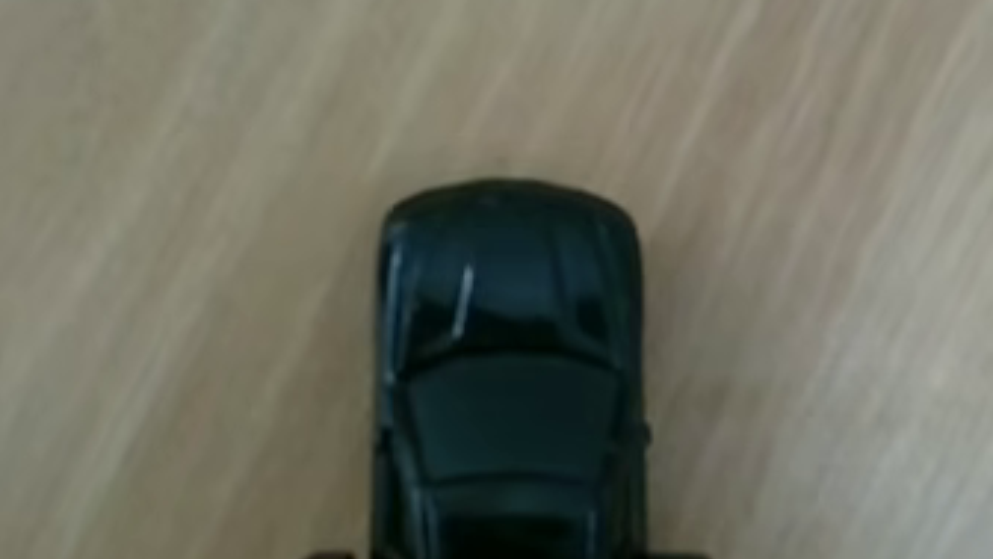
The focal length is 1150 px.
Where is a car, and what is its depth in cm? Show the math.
Position in the image: (506, 400)
Endpoints: (373, 527), (645, 527)
Size in pixels = 645 - 373 = 272 px
Actual size ~ 2.6 cm
Depth = focal length * actual size / size in pixels = 1150 * 2.6 / 272 = 11.0 cm
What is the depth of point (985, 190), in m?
0.138
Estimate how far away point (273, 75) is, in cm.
12.7
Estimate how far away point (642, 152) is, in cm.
13.2
